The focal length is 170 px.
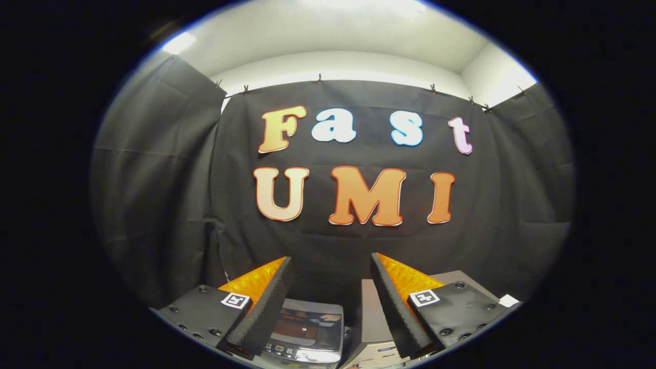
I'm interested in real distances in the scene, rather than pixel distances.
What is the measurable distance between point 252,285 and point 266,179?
868 mm

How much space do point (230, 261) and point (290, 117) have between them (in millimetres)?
1134

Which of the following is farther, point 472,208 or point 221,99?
point 221,99

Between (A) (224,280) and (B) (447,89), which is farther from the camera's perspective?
(B) (447,89)

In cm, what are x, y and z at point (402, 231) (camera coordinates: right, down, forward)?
(37.0, 27.3, 79.1)

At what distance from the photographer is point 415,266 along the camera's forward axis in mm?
764

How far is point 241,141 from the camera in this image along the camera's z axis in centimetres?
90.7

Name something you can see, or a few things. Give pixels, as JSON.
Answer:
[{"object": "small grey washing machine", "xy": [307, 333]}, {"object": "grey box", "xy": [371, 318]}, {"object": "white ceiling", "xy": [338, 36]}]

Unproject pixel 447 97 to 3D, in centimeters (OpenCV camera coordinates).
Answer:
(88.0, -79.3, 83.5)

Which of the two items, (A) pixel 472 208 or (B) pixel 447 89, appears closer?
(A) pixel 472 208

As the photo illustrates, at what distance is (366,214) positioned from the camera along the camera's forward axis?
810mm

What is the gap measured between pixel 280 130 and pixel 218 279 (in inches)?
47.39

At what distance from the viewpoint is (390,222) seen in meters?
0.795

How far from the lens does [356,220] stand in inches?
32.18

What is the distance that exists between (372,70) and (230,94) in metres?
1.170

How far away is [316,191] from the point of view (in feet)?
2.774

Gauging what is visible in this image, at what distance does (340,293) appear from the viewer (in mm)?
791

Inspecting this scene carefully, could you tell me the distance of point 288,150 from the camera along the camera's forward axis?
0.885 metres
